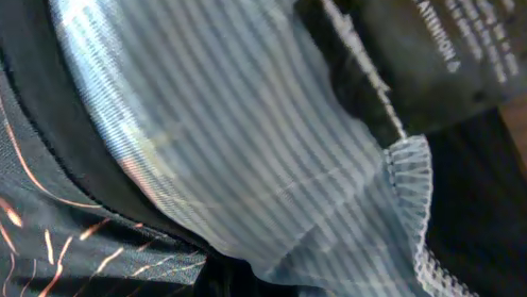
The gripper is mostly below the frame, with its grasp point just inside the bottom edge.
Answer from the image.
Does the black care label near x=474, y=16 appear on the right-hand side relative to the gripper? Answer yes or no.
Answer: yes
